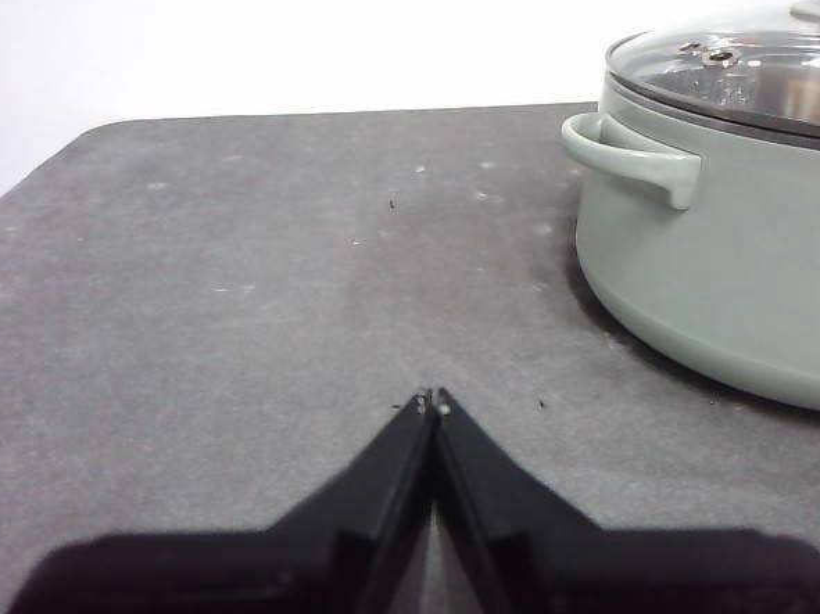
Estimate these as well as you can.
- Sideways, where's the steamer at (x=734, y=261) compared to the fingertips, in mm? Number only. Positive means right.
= +127
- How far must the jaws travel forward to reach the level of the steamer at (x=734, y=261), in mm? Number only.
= 137
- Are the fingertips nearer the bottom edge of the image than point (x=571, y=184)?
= yes
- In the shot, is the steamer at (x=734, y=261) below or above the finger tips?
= above
